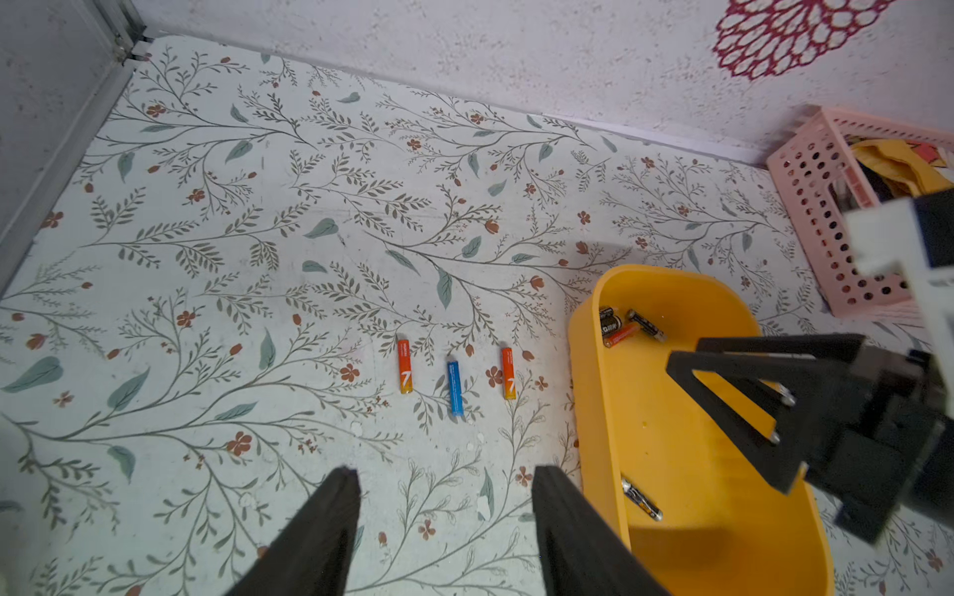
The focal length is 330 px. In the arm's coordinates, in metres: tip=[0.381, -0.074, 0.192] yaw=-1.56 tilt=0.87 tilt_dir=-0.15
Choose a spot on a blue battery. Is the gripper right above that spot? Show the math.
Blue battery: pixel (454, 389)
Going straight down, the gripper lands at: (413, 457)
Offset right in the picture ≈ 0.032 m
Offset up in the picture ≈ 0.049 m
Picture right, in the arm's axes = (cos(yaw), sin(yaw)) = (cos(-1.56), sin(-1.56)) = (0.011, -1.000)
Picture up, in the arm's axes = (-sin(yaw), cos(yaw)) = (1.000, 0.011)
Move = offset right × picture right + offset up × picture up = 0.032 × (0.011, -1.000) + 0.049 × (1.000, 0.011) = (0.049, -0.031) m
New position = tip + move = (0.381, -0.074) + (0.049, -0.031) = (0.430, -0.105) m
Length of the move = √(0.049² + (-0.031)²) = 0.058 m
Lined up (within 0.02 m)? 0.058 ≥ 0.02, so no
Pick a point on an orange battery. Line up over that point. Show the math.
Orange battery: pixel (405, 366)
Going straight down, the gripper lands at: (413, 457)
Offset right in the picture ≈ -0.009 m
Offset up in the picture ≈ 0.065 m
Picture right, in the arm's axes = (cos(yaw), sin(yaw)) = (cos(-1.56), sin(-1.56)) = (0.011, -1.000)
Picture up, in the arm's axes = (-sin(yaw), cos(yaw)) = (1.000, 0.011)
Move = offset right × picture right + offset up × picture up = -0.009 × (0.011, -1.000) + 0.065 × (1.000, 0.011) = (0.065, 0.010) m
New position = tip + move = (0.381, -0.074) + (0.065, 0.010) = (0.446, -0.064) m
Length of the move = √(0.065² + 0.010²) = 0.066 m
Already lined up (within 0.02 m)? 0.066 ≥ 0.02, so no
